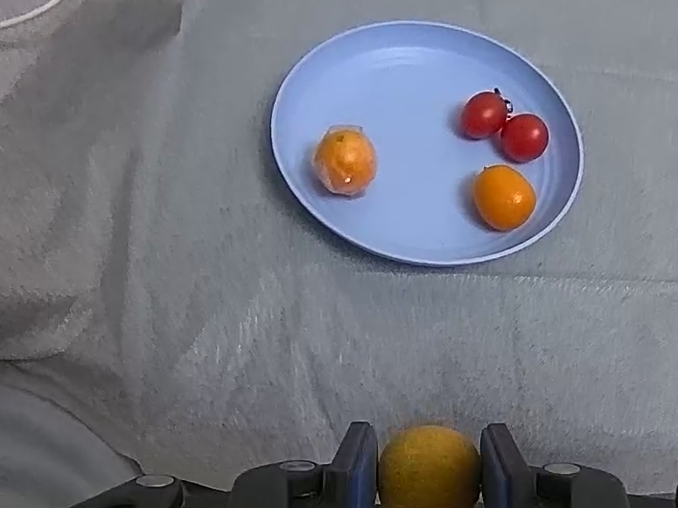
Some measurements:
Is the claim 'the round yellow-brown fruit at <429, 493> is nearer the camera than the orange kumquat at <504, 198>' false?
A: yes
B: no
Answer: B: no
If someone blew on the grey cloth at <539, 327> from the side facing away from the middle of the photo, which way would it drift in the image, left or right?
A: left
B: right
Answer: A: left
